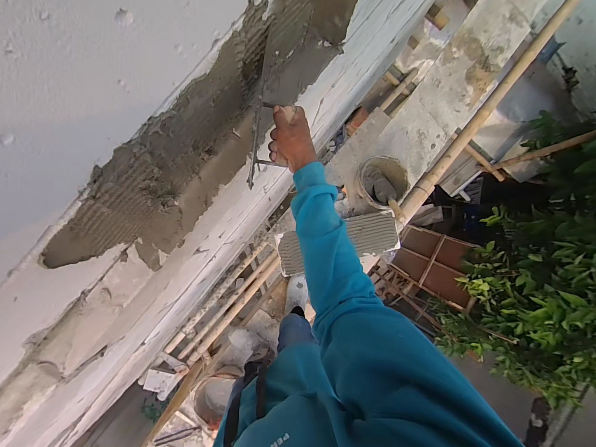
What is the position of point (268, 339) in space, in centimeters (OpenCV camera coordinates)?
(-14.1, 54.7, 120.7)

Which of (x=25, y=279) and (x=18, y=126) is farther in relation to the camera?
(x=25, y=279)

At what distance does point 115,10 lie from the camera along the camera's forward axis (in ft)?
0.713

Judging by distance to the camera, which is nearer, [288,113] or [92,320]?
[288,113]

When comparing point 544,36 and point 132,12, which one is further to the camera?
point 544,36

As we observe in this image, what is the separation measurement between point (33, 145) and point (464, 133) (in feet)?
5.401

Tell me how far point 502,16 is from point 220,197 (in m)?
1.647

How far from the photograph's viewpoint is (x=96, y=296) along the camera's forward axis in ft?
1.704

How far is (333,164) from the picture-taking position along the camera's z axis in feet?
9.332

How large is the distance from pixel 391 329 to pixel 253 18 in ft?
1.501

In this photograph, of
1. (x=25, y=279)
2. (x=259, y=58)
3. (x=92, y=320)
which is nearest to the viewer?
(x=25, y=279)

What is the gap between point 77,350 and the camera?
0.511 metres

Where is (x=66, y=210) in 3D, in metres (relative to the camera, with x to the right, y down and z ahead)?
(-0.297, -0.016, 0.329)

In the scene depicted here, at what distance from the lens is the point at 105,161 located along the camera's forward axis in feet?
1.071

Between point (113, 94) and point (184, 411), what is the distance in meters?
1.370

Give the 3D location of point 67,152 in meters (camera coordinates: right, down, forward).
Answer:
(-0.246, -0.075, 0.273)

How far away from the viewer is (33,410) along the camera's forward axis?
499 millimetres

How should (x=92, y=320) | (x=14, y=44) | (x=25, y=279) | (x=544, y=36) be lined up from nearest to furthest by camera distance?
1. (x=14, y=44)
2. (x=25, y=279)
3. (x=92, y=320)
4. (x=544, y=36)

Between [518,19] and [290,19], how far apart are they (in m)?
1.490

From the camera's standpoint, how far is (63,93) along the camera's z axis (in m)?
0.227

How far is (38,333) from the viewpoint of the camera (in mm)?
467

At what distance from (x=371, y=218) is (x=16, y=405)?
3.972 feet

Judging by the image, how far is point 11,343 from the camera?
42.0 centimetres
